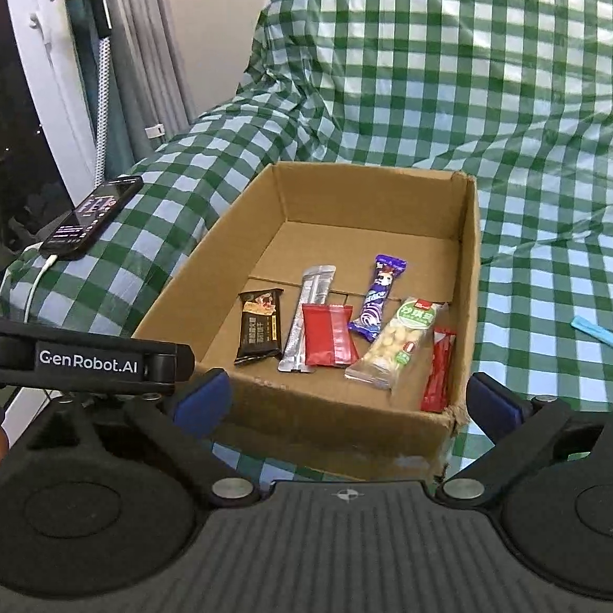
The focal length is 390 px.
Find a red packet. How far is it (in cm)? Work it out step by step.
Pixel: (330, 346)
Opposite edges: (305, 337), (349, 333)
Span in the image = √((349 − 305)² + (337 − 333)²) = 44 px
True span ≈ 4.5 cm
Distance from the camera = focal length × true span / span in the image = 390 × 4.5 / 44 = 39.9 cm
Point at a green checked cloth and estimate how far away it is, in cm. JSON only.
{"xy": [608, 114], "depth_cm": 52.1}
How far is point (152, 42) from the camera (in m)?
0.804
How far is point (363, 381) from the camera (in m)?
0.362
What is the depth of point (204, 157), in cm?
51.4
